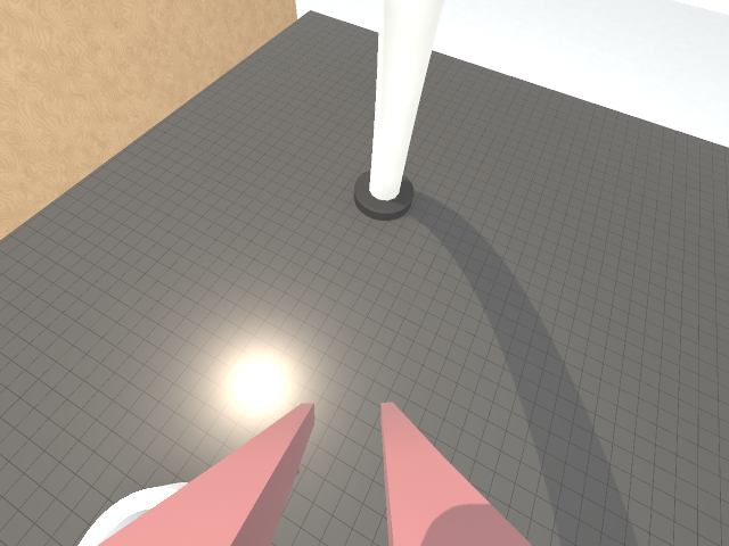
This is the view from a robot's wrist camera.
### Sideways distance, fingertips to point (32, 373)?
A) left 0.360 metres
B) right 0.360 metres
A) left 0.360 metres

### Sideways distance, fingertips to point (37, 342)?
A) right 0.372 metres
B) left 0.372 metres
B) left 0.372 metres

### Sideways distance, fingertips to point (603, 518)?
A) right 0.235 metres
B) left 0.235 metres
A) right 0.235 metres

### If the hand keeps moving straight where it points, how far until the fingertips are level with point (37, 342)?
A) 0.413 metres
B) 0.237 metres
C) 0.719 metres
B) 0.237 metres

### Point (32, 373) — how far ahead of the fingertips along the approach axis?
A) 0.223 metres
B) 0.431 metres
A) 0.223 metres

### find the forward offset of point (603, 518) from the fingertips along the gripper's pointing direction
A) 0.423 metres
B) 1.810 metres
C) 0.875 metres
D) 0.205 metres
D) 0.205 metres

